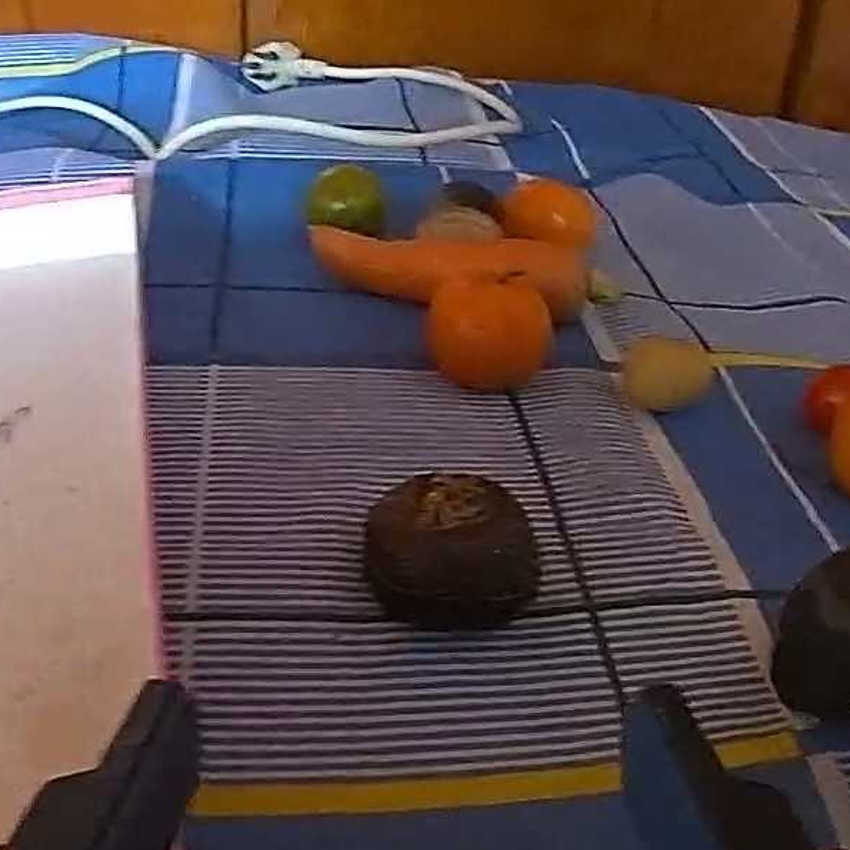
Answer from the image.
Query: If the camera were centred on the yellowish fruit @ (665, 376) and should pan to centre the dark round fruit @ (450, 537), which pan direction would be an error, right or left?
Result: right
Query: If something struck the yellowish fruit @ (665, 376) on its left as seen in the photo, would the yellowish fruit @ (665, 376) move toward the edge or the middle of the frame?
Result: the edge
